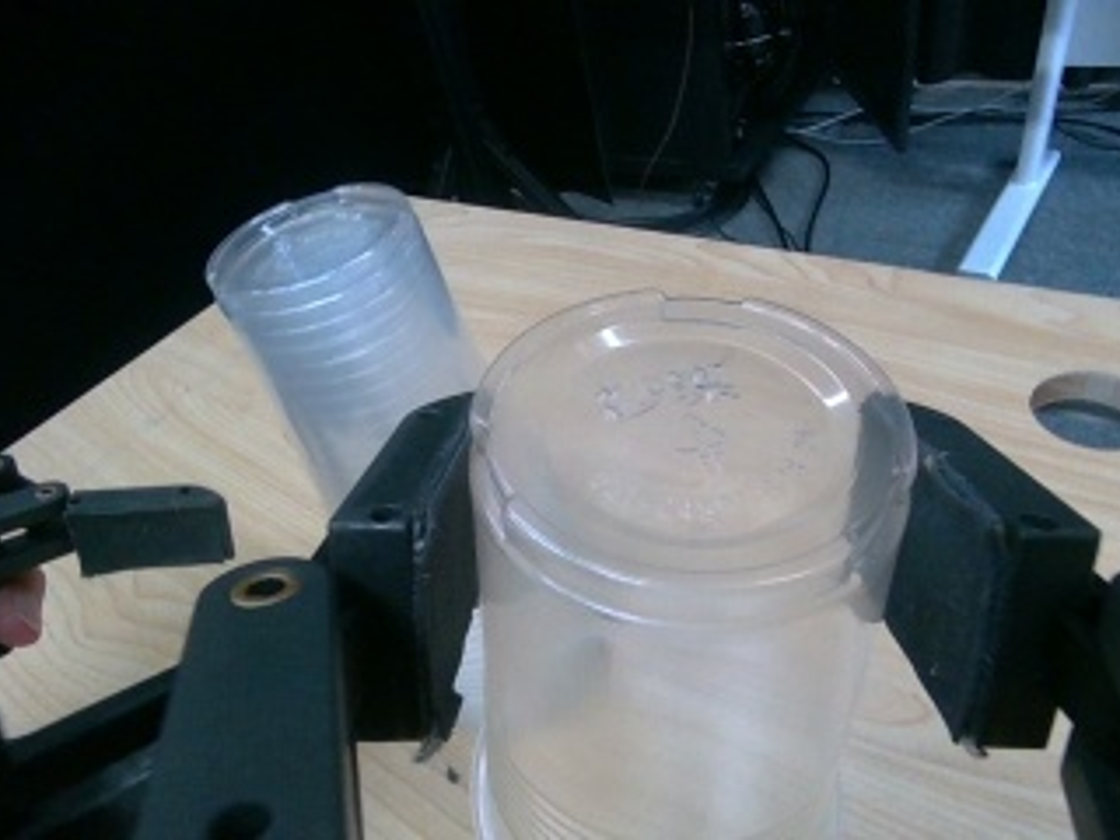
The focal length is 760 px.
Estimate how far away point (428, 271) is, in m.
0.182
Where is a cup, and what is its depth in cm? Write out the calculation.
Pixel: (694, 428)
Endpoints: (481, 565), (890, 565)
Apparent span = 890 - 481 = 409 px
True span ≈ 4.5 cm
Distance = focal length · true span / apparent span = 760 · 4.5 / 409 = 8.4 cm
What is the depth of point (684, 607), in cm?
7.4
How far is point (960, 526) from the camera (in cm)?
7.9
